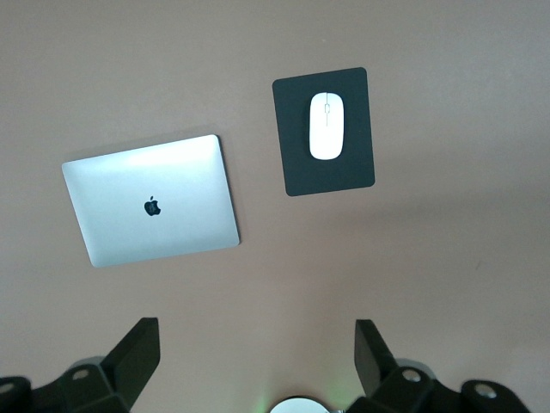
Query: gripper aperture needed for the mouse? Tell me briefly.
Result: Edge to edge, the mouse spans 2.3 in.
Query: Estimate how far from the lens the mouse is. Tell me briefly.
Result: The camera is separated from the mouse by 22.3 in.
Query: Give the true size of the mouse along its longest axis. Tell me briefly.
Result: At full length, the mouse measures close to 4.4 in.
